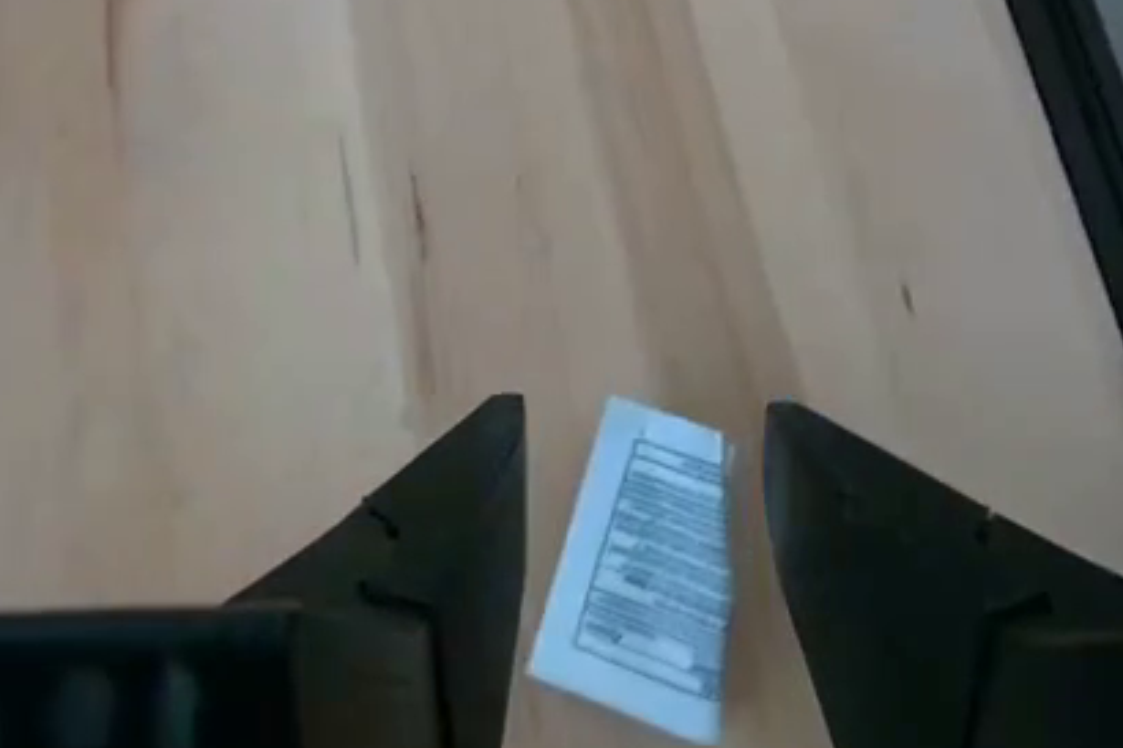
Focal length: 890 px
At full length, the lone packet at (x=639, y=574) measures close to 5.1 cm.
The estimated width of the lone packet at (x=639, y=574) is 3.0 cm.
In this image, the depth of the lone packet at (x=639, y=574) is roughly 15.3 cm.
